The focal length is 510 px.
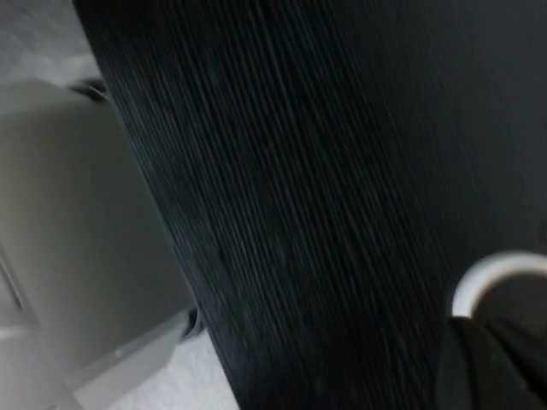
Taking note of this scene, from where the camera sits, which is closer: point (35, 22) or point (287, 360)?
point (287, 360)

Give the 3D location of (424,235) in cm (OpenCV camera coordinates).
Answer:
(12.0, 1.8, 39.5)

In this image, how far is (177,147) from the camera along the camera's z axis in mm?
394

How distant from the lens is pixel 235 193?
397 millimetres

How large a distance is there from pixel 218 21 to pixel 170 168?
0.115m

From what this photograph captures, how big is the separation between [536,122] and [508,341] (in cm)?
33.7

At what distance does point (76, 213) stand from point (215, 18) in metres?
0.403

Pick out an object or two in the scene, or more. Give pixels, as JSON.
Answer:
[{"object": "white tape ring", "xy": [483, 278]}]

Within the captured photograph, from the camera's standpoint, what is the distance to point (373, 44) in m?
0.380

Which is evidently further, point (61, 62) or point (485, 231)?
point (61, 62)

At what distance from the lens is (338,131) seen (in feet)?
1.276

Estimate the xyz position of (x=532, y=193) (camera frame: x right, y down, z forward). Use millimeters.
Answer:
(200, -14, 391)

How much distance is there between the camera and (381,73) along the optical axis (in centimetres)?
38.3

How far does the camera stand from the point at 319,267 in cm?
40.0

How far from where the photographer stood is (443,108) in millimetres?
385

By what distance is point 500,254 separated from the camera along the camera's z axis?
0.396 metres

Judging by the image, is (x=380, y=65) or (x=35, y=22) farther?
(x=35, y=22)

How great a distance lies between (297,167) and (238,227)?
0.065 meters
